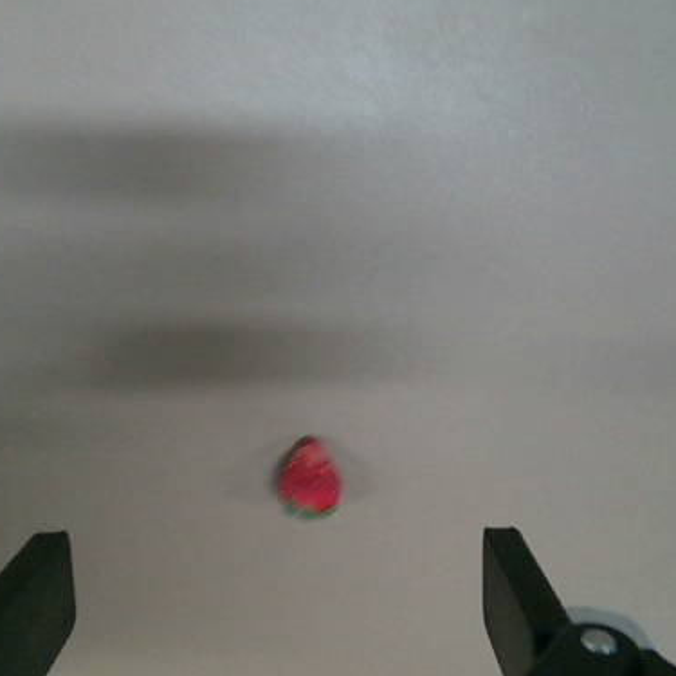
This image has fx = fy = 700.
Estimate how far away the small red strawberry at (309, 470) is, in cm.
34.6
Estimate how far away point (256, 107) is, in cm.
32.2
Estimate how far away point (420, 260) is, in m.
0.346
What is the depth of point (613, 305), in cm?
36.1
